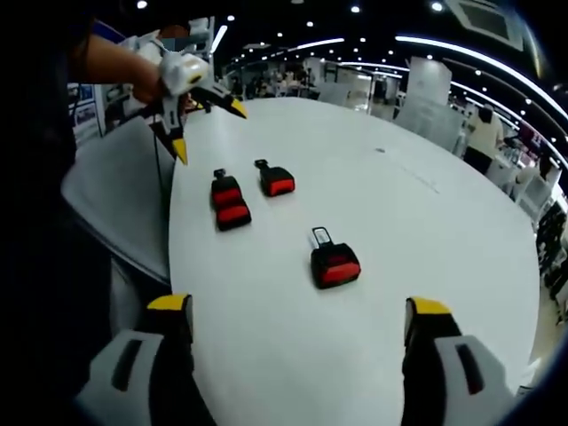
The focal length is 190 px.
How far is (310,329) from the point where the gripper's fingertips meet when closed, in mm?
72

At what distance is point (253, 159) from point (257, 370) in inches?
17.62

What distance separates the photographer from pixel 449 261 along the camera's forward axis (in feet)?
0.73

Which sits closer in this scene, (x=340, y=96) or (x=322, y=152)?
(x=322, y=152)

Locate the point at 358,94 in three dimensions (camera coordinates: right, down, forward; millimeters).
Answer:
(1759, -3207, 3927)

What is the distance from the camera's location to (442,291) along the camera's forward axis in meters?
0.18

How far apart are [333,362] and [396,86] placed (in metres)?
5.60

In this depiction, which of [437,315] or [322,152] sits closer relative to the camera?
[437,315]

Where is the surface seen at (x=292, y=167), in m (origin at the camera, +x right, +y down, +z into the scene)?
(0.003, -0.115, 0.427)

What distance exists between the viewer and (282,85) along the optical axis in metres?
4.30

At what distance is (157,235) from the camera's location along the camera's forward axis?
0.27 meters

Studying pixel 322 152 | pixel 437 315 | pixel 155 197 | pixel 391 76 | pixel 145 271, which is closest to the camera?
pixel 437 315

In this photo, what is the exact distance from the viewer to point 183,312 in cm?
7.3

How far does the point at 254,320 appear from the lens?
0.17 metres

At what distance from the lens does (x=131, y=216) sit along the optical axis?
8.53 inches

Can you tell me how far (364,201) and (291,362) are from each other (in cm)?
29.1

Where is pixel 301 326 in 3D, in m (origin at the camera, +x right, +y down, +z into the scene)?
(0.011, 0.114, 0.172)

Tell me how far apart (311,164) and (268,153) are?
13.0 cm

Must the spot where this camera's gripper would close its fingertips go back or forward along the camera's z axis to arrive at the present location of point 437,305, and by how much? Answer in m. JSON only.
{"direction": "back", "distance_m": 0.055}

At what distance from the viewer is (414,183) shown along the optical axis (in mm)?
401

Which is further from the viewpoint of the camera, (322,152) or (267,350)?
(322,152)

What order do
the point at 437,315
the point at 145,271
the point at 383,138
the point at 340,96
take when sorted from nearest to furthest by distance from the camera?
the point at 437,315
the point at 145,271
the point at 383,138
the point at 340,96

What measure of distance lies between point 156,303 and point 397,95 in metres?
5.55

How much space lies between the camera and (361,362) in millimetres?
137

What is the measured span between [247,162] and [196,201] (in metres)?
0.17

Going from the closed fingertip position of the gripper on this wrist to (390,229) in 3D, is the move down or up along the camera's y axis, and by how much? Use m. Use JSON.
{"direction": "up", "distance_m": 0.041}

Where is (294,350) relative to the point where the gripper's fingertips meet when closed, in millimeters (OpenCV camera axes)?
(-1, 70, 26)
